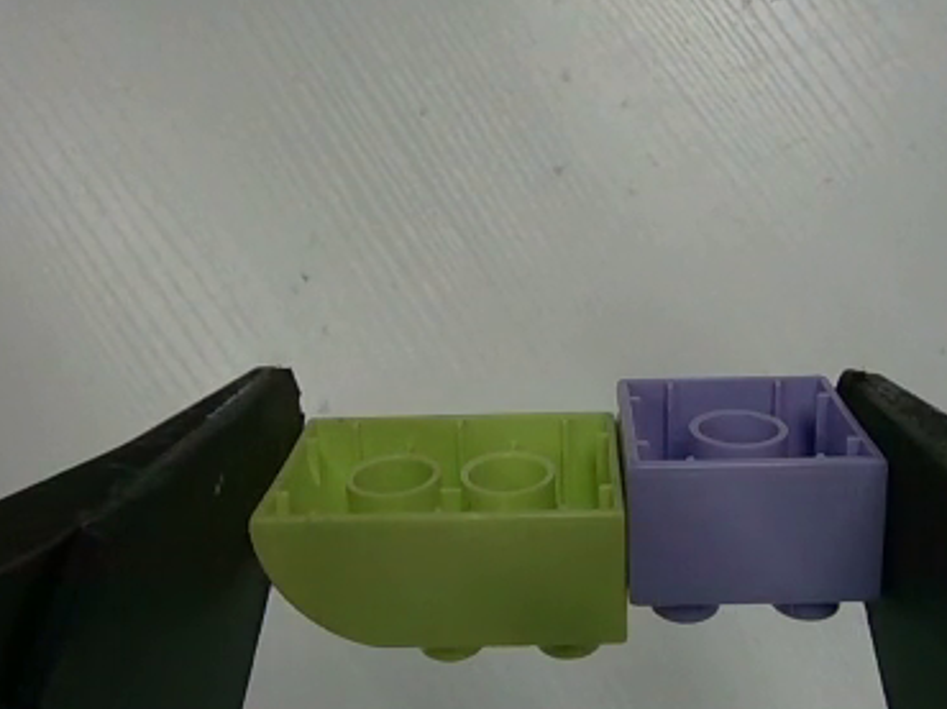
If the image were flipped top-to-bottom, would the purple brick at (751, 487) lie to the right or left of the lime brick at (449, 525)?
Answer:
Right
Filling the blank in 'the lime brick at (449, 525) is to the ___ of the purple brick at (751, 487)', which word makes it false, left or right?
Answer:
Right
